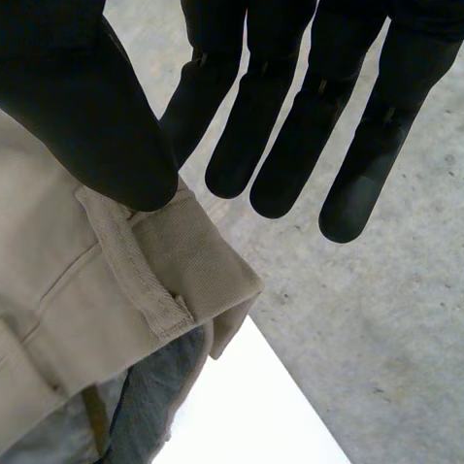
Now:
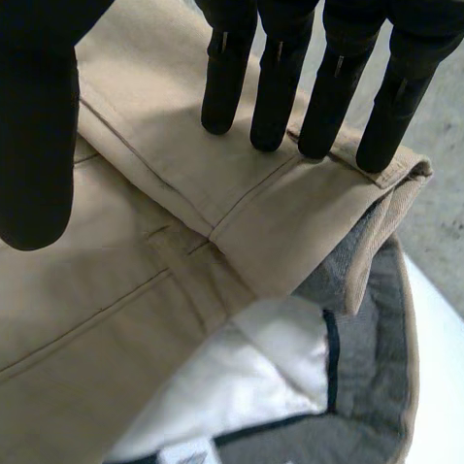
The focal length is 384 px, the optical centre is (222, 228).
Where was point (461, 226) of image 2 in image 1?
[286, 295]
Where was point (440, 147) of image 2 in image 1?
[272, 231]
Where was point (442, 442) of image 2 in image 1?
out of view
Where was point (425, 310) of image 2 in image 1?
[245, 366]
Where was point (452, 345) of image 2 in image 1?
[261, 393]
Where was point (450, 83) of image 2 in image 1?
hidden
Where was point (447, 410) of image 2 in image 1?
[225, 450]
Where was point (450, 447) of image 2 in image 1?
out of view
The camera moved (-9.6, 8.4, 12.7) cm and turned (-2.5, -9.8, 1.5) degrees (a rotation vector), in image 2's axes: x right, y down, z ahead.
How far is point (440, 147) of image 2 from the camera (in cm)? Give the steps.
Same point in image 1: (272, 231)
Lens distortion: small
Without the rotation = (272, 231) rotated by (2.5, 9.8, -1.5) degrees = (341, 212)
Parallax in x = 341 − 440 = -99 px
Pixels from centre = 341 − 222 = 119 px
Depth = (focal length × move right − pixels from centre × move ahead) ÷ parallax = (384 × (-9.6) − 119 × 12.7) ÷ (-99) = (-3686.4 − 1511.3) ÷ (-99) = -5197.7 ÷ (-99) = 52.5 cm
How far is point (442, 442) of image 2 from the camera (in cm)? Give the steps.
Same point in image 1: out of view, so can't triangulate
Depth by eye ≈ 26.3 cm
